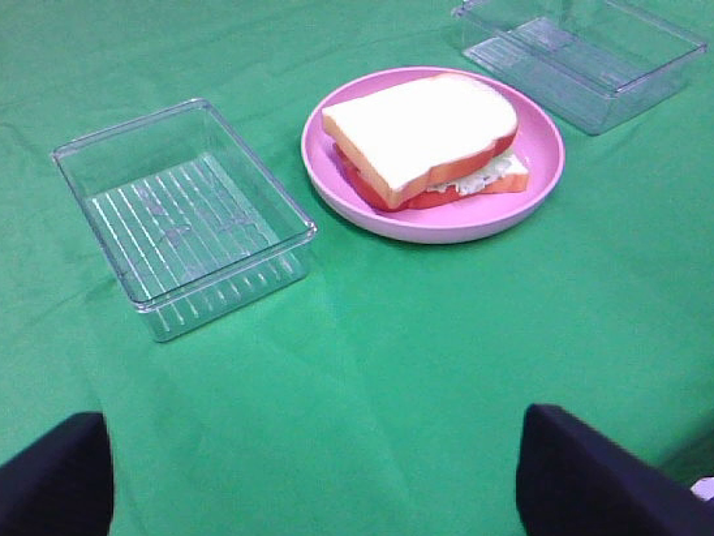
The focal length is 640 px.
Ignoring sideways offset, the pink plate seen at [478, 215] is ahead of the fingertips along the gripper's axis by 38.6 centimetres.
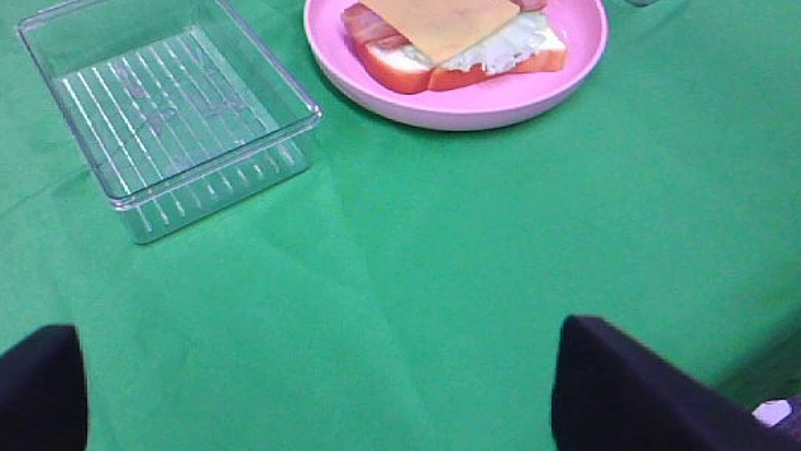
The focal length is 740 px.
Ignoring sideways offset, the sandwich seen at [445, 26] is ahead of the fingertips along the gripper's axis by 41.3 centimetres.
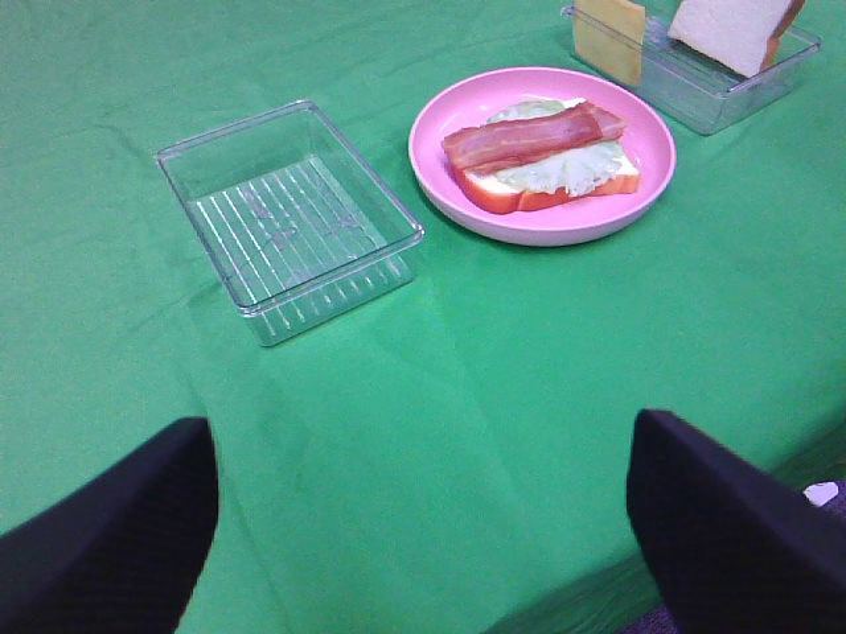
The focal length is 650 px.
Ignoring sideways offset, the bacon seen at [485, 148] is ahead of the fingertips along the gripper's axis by 42.1 centimetres.
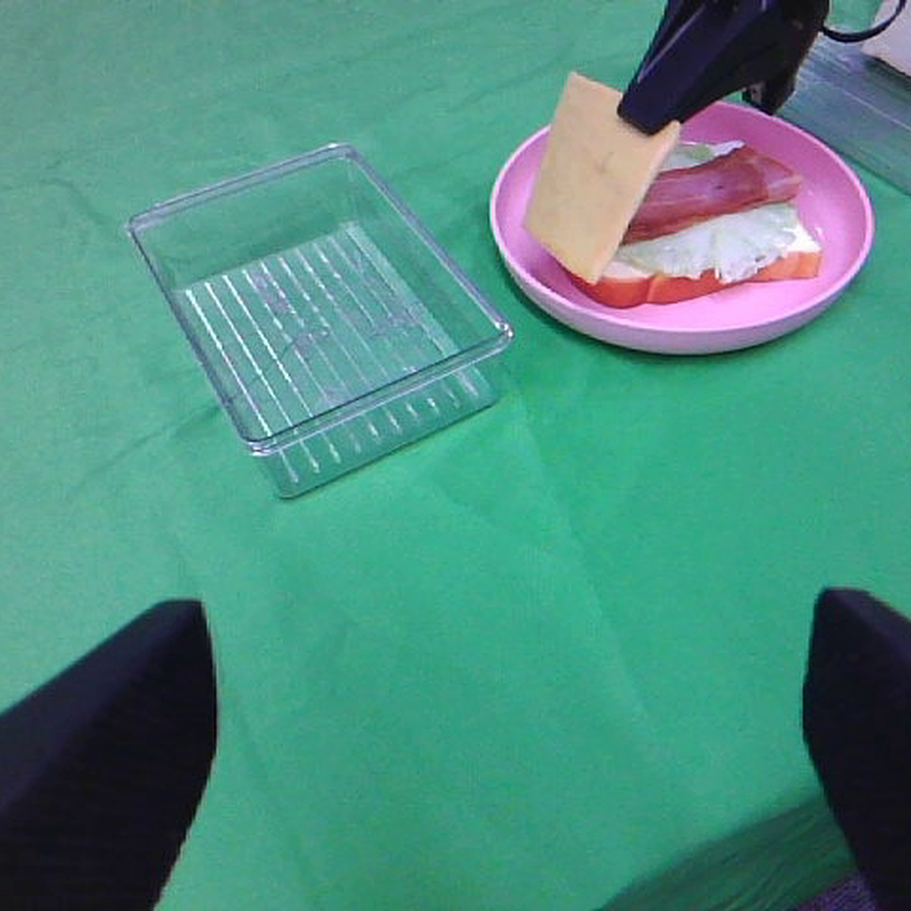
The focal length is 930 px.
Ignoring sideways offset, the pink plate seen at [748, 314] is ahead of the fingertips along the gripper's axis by 38.6 centimetres.
